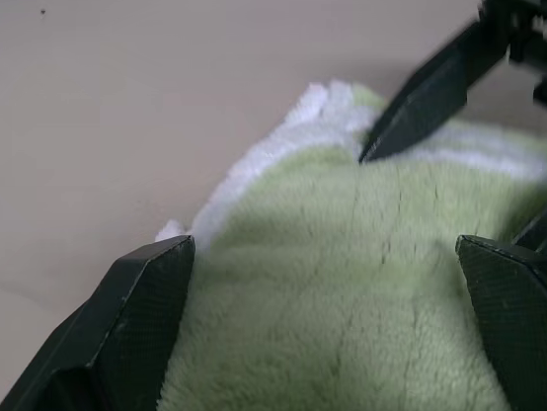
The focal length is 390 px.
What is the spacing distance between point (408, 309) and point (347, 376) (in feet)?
0.084

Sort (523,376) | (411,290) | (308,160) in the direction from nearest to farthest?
(523,376) → (411,290) → (308,160)

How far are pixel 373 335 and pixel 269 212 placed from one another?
47 millimetres

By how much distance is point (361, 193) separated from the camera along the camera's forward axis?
124mm

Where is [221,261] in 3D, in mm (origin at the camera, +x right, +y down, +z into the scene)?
(-14, 15, 103)

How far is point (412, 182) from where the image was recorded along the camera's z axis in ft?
0.418

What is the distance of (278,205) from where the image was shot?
11.7cm

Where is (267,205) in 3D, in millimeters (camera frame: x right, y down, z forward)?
(-2, 0, 118)

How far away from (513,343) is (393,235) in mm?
44

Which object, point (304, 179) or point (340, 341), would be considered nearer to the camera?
point (340, 341)

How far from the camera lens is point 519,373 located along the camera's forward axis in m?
0.068

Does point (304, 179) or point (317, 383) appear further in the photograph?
point (304, 179)

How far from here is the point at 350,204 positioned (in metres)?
0.119

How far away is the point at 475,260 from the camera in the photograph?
0.288 feet

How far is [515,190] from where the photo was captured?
0.401ft

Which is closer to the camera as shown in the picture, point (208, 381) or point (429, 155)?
point (208, 381)

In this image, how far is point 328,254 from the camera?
104 millimetres

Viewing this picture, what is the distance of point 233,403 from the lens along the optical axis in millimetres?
73

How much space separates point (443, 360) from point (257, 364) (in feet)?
0.133

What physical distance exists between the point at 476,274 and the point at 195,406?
0.068 metres

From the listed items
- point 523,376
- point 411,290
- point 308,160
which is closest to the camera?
point 523,376

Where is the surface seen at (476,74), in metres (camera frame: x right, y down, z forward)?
(0.076, -0.049, 0.143)

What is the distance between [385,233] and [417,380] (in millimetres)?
43
